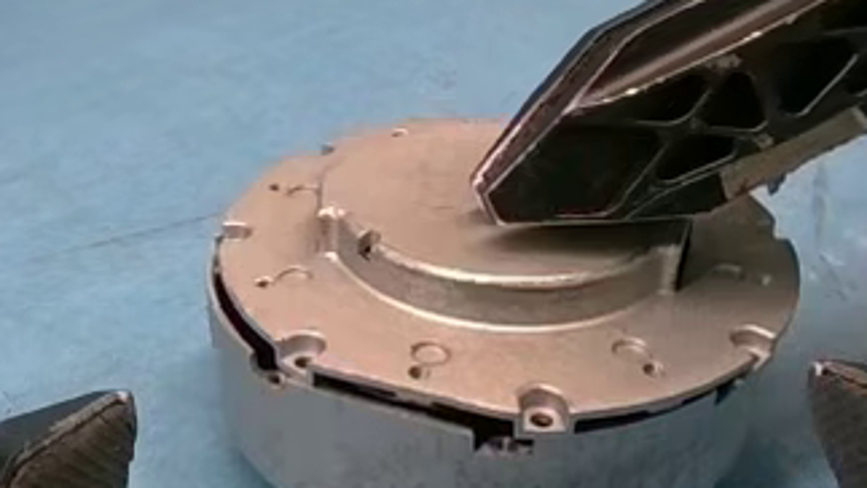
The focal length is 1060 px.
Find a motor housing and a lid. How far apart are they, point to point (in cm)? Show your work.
Motor housing: at (452, 473), depth ≈ 14.9 cm
Lid: at (511, 272), depth ≈ 15.3 cm
Offset in the image plane ≈ 3.0 cm
Depth offset = 15.3 − 14.9 = 0.4 cm
Straight-line distance = √(offset in the image plane² + depth offset²) = √(3.0² + 0.4²) = 3.0 cm
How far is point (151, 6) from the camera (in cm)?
38.1
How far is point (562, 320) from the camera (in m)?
0.155
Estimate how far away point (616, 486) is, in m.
0.152
